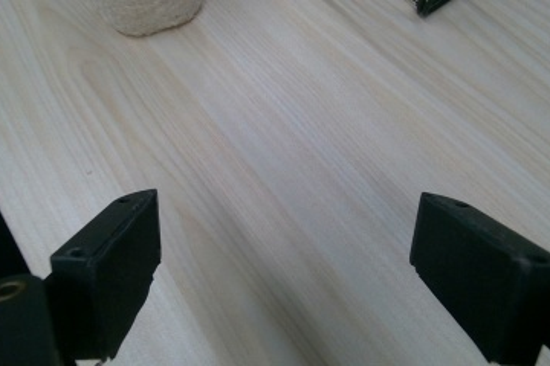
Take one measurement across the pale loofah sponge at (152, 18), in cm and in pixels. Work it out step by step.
Actual size ≈ 5.1 cm
Endpoints: (104, 18), (191, 18)
Apparent size = 191 − 104 = 87 px
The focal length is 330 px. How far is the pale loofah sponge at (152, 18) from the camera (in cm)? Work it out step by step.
Depth = focal length × actual size ÷ apparent size = 330 × 5.1 ÷ 87 = 19.3 cm
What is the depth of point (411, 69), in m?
0.18
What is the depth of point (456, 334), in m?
0.13
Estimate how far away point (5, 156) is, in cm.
16.4
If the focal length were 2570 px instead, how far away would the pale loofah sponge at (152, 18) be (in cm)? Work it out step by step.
Depth = focal length × actual size ÷ apparent size = 2570 × 5.1 ÷ 87 = 150.7 cm
